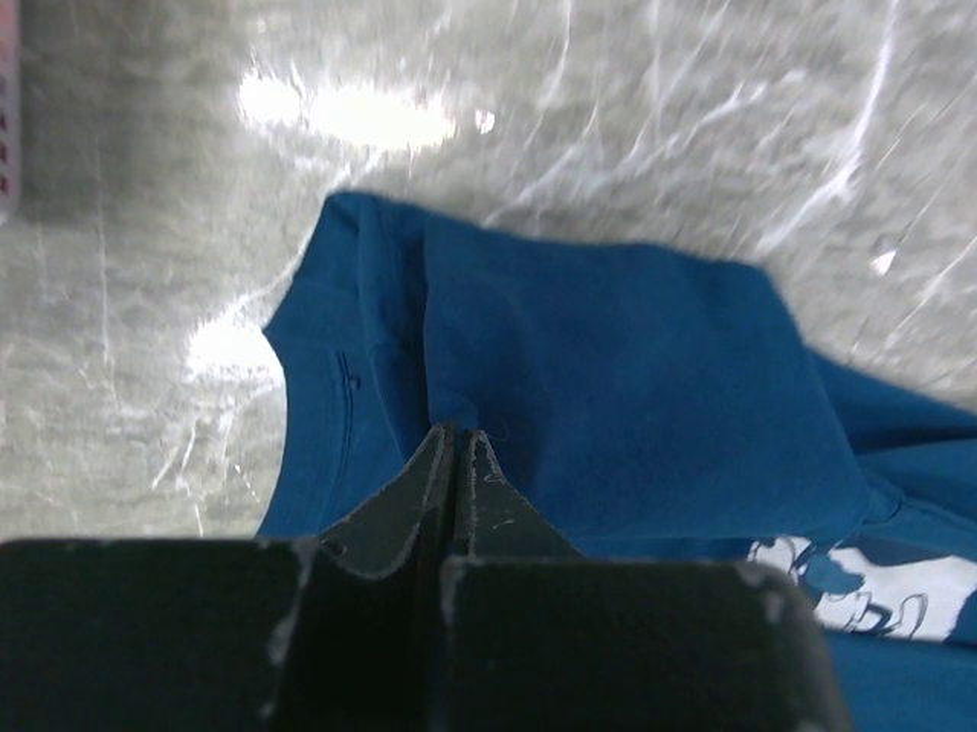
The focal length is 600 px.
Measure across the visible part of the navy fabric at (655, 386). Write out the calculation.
Actual size ≈ 29.1 cm
Edge pixels: (282, 362), (942, 405)
Size in pixels = sqrt((942 - 282)^2 + (405 - 362)^2) = 661 px
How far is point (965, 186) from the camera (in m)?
0.242
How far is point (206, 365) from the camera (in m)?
0.248
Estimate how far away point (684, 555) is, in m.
0.277
